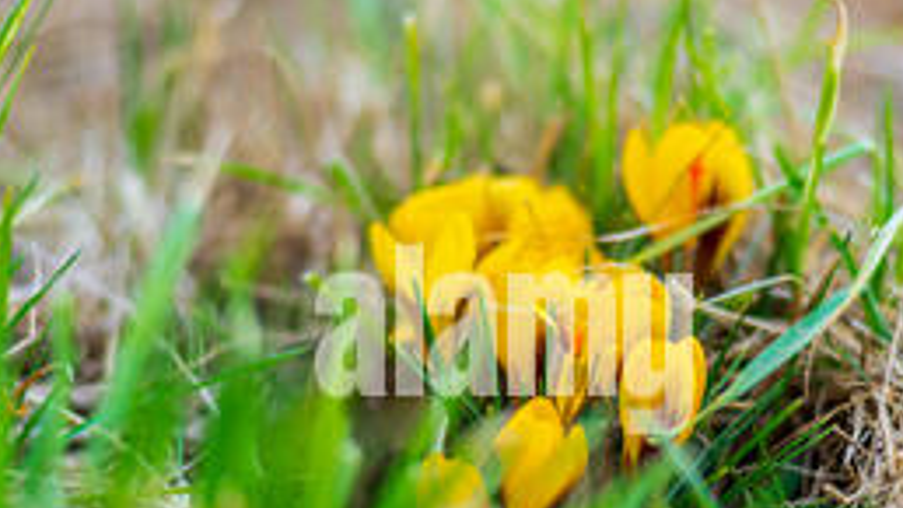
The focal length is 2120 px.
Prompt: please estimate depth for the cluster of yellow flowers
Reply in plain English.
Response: Seen from the camera, the cluster of yellow flowers lies at a depth of 40.3 centimeters.

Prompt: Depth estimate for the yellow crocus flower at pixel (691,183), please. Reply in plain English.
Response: Along the camera's viewing axis, the yellow crocus flower at pixel (691,183) is 44.8 centimeters out.

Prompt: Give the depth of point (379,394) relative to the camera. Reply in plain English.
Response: Point (379,394) lies at roughly 44.7 centimeters from the camera.

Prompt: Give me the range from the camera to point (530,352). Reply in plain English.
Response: The z-distance from the camera to point (530,352) is 41.3 centimeters.

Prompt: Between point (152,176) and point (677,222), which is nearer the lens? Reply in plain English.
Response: Comparing point (677,222) and point (152,176), the smaller distance from the camera belongs to point (677,222).

